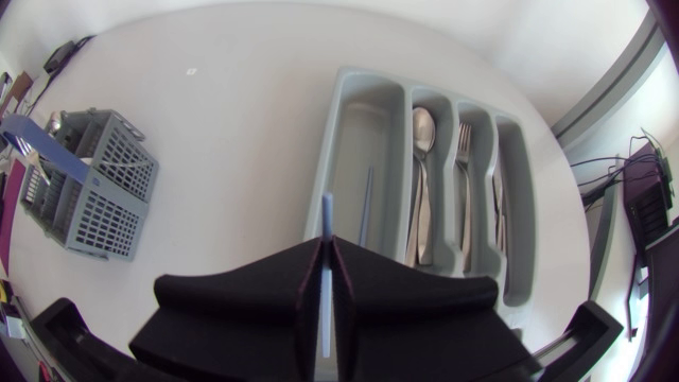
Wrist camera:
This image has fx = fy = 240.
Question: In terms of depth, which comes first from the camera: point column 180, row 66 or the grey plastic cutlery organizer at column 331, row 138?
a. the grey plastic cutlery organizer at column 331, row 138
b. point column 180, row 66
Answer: a

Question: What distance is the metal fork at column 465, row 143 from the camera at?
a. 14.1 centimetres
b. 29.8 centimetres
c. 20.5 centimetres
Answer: b

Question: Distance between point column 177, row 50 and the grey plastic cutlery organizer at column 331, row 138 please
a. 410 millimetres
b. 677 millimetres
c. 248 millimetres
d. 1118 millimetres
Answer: a

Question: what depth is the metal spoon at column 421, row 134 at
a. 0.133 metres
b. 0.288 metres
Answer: b

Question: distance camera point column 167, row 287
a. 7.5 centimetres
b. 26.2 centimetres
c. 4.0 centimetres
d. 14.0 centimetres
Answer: c

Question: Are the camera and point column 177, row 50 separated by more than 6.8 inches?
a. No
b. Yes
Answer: b

